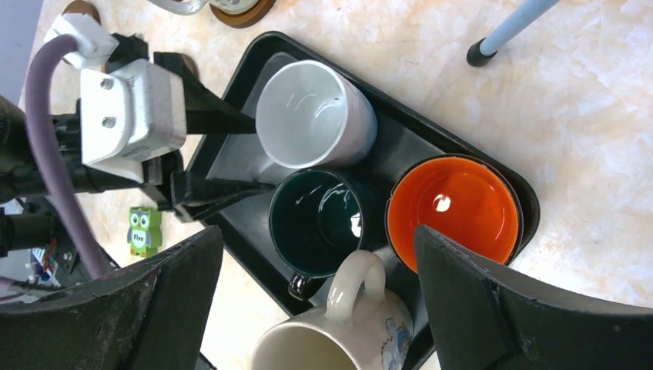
How far away from the viewer does pixel (627, 63) sit in cm? Return JSON.
Answer: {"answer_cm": 24.7}
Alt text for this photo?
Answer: A robot gripper reaches toward mugs in a black tray on a pale, marbled surface.
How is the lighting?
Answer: Bright and fairly even
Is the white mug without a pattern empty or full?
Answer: Empty
